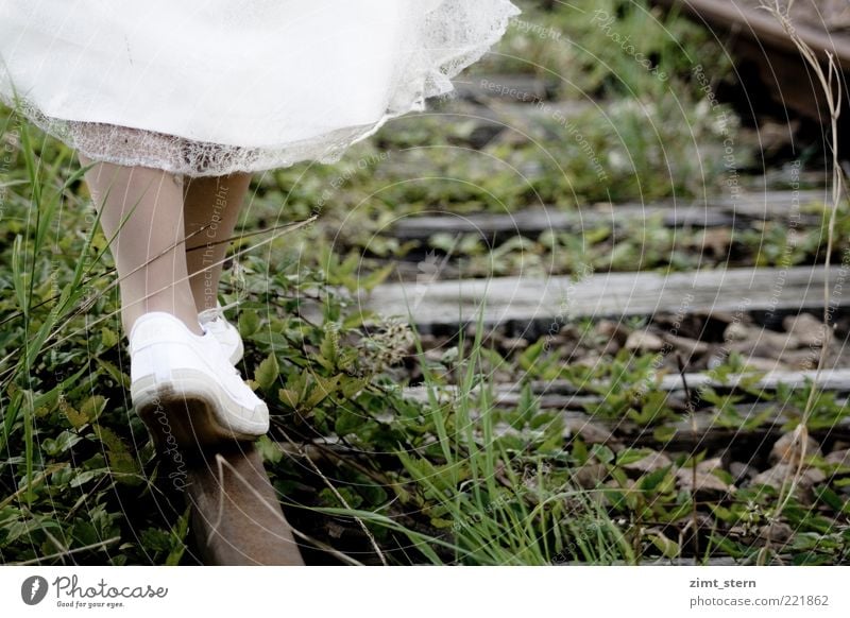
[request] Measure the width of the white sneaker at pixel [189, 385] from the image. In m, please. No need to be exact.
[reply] 0.1 metres
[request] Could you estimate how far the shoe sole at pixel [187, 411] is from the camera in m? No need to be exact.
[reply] 1.5 metres
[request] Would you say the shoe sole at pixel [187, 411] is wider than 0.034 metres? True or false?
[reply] true
